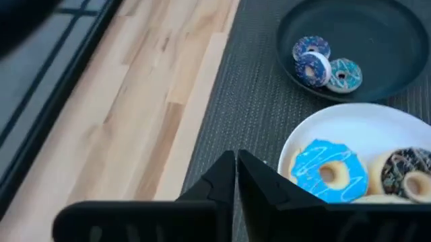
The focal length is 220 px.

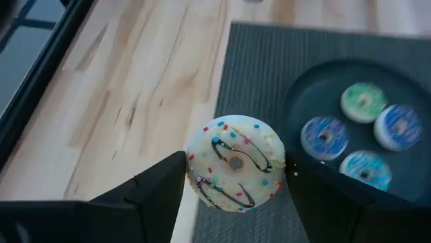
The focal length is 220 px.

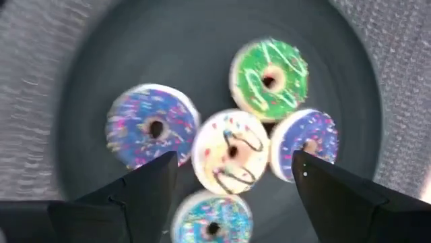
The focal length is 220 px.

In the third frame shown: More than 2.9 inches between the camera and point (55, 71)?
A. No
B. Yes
B
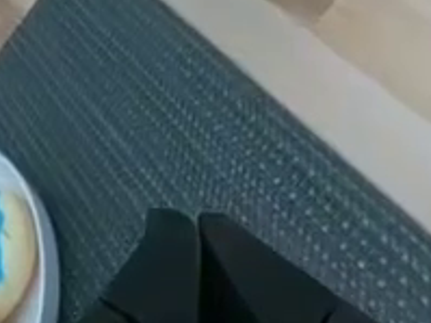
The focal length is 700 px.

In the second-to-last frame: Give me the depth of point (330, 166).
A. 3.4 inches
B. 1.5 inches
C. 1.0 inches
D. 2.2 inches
A
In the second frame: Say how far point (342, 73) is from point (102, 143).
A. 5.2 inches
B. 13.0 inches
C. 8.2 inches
B
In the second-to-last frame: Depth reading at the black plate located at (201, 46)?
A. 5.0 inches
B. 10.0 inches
A
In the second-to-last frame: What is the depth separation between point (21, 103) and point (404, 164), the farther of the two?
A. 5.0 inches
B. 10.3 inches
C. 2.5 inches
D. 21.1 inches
C
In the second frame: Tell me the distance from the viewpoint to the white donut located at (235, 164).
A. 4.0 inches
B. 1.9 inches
A
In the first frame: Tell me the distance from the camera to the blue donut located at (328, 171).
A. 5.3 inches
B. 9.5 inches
B
